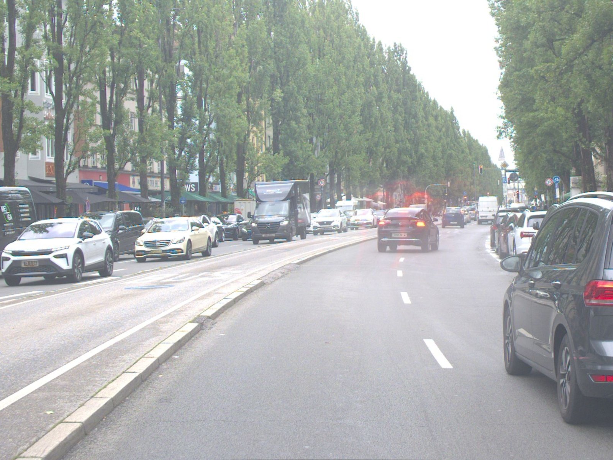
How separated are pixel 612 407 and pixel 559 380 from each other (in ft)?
5.26

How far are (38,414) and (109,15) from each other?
57.7 meters

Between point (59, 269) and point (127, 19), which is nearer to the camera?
point (59, 269)

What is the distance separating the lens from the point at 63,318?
60.2 feet

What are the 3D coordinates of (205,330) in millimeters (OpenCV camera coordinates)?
(-1210, 1197, 15734)

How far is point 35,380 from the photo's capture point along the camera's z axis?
11.2 meters

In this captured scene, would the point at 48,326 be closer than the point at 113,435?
No

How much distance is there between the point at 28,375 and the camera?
11682 millimetres

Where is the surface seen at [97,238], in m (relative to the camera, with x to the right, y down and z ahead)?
(-5.31, 0.21, 33.48)

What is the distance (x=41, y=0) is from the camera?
61.9 m

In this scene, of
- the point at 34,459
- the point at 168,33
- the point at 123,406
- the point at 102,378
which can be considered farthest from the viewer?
the point at 168,33

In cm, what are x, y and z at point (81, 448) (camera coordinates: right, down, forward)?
(-140, 136, 822)

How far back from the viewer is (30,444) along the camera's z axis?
26.5 feet

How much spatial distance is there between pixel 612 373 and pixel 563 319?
17.9 inches

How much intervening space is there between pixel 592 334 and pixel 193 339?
697cm

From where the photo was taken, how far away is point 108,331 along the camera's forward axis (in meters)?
15.9

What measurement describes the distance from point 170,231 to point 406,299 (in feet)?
80.5

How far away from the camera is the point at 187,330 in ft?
51.3

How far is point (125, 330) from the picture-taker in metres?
15.8

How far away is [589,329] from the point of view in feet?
28.3

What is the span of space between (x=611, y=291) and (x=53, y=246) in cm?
2578

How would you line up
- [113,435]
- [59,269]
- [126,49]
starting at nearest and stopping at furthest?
1. [113,435]
2. [59,269]
3. [126,49]
